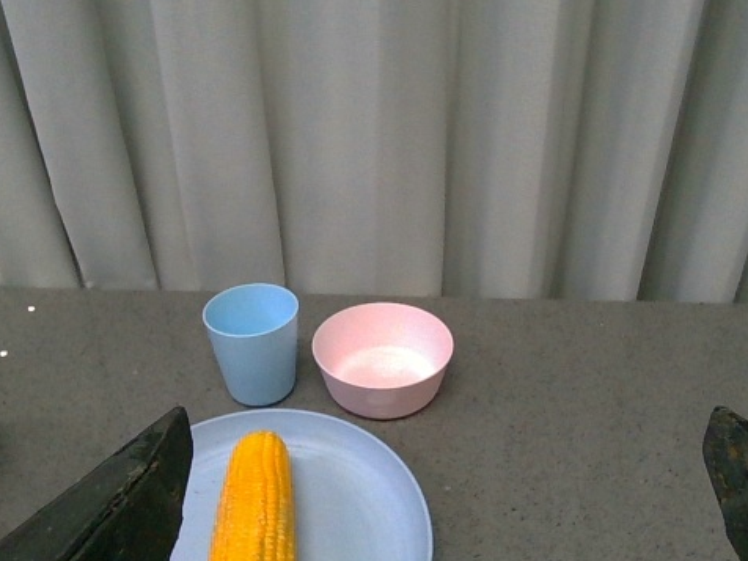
The gripper, to aim squarely at the corn @ (250,542), must move in the image down.
